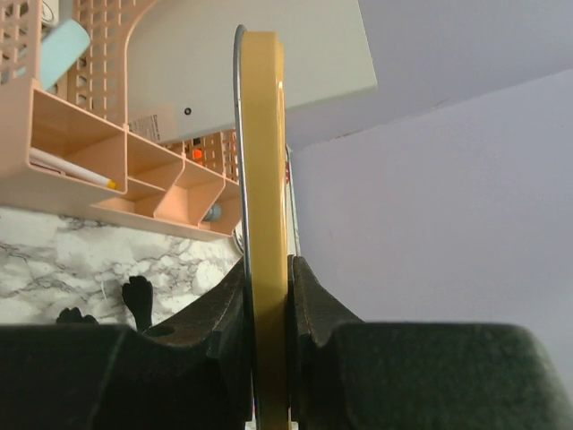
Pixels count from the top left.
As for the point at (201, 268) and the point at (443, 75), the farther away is the point at (443, 75).
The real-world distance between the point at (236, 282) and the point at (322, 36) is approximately 324 mm.
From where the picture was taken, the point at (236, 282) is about 107 mm away.
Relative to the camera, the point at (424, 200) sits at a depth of 845 mm.
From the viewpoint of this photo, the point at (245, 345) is 95 mm away.
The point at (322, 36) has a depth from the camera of 353 mm.
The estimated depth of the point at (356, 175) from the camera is 930 mm.
